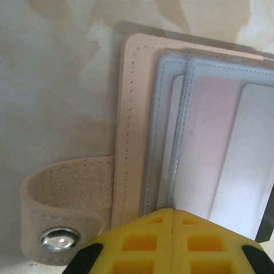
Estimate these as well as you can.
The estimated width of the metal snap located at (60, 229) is 1cm.
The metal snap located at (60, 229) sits 6cm from the camera.
